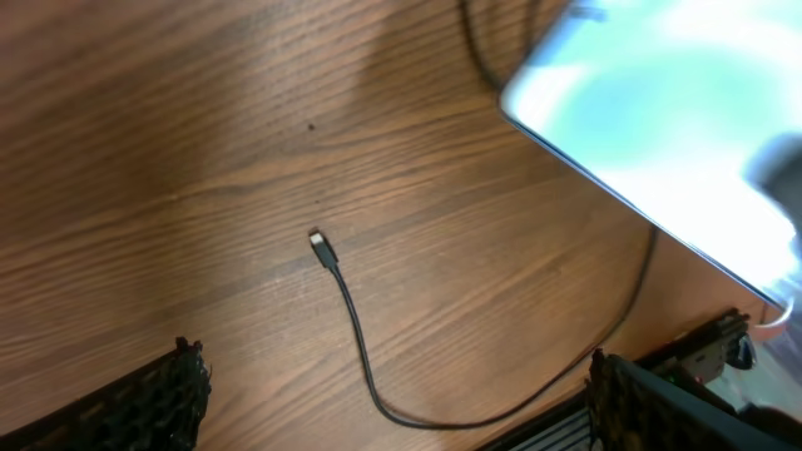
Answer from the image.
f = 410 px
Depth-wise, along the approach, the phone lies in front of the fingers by 6 centimeters.
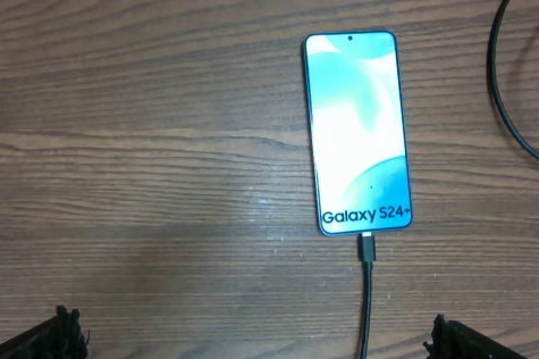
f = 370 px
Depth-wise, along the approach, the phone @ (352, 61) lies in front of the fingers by 24 centimeters.
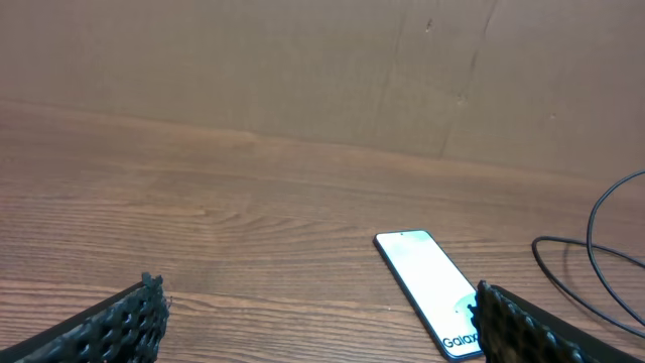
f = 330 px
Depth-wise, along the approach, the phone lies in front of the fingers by 18 centimeters.
